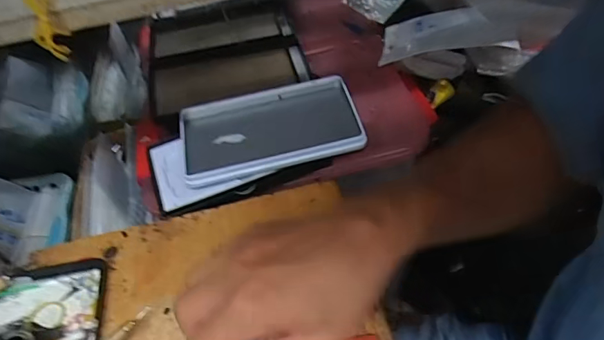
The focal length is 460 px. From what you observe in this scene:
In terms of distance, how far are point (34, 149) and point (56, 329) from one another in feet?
1.191

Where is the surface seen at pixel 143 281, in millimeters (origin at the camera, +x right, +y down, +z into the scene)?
(-128, 90, 368)

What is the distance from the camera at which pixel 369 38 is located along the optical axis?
557 mm

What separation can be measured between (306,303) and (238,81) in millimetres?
344

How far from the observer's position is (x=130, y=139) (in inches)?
23.27

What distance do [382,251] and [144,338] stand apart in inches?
7.66

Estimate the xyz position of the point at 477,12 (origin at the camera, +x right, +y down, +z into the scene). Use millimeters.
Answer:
(196, -176, 510)

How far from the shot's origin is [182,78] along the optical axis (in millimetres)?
528

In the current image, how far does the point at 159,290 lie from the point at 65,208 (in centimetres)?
25.8

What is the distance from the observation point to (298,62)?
0.542 m

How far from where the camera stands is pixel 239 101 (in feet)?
1.591

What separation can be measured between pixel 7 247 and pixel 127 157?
16.7cm

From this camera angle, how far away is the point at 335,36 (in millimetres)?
566

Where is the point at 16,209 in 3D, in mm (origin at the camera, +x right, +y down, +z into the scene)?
(-344, 48, 548)

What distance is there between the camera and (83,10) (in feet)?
0.851

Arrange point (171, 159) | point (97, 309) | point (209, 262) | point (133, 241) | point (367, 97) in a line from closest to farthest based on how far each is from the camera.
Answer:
point (209, 262) < point (97, 309) < point (133, 241) < point (171, 159) < point (367, 97)

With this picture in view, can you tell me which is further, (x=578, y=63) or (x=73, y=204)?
(x=73, y=204)

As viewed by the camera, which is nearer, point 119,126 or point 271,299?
point 271,299

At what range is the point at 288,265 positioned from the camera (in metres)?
0.258

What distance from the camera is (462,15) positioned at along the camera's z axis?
514 mm

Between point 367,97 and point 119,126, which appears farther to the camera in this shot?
point 119,126

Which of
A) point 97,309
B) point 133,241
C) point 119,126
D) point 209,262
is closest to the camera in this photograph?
point 209,262

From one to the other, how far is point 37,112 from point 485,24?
601 mm
